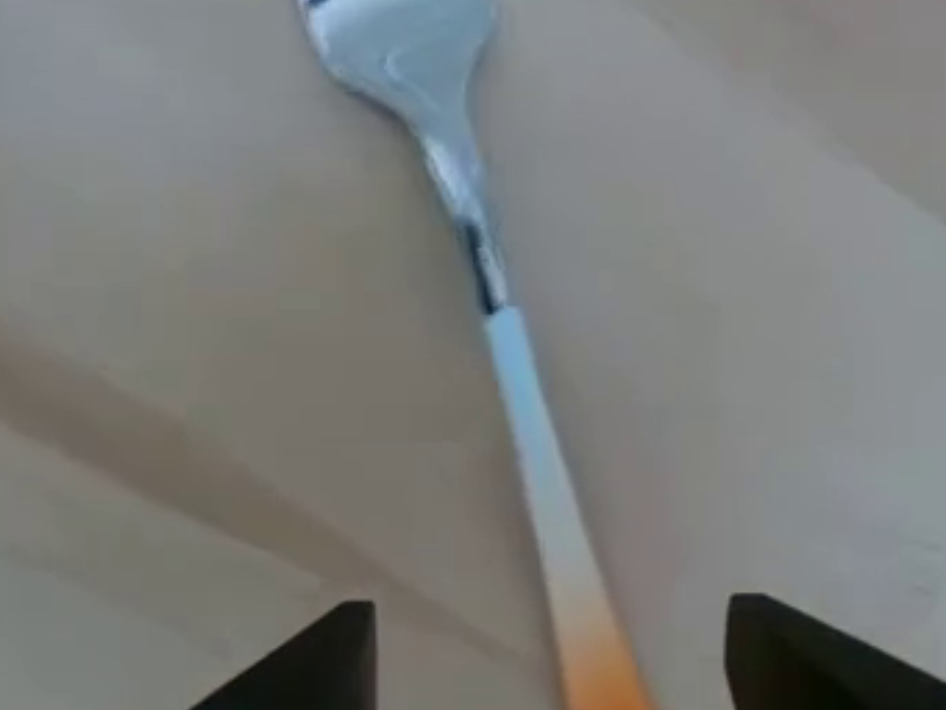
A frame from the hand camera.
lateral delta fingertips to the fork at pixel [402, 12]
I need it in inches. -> 0.7 left
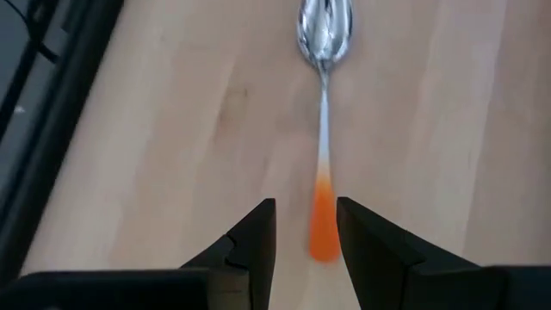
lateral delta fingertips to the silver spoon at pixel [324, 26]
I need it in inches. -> 1.0 right
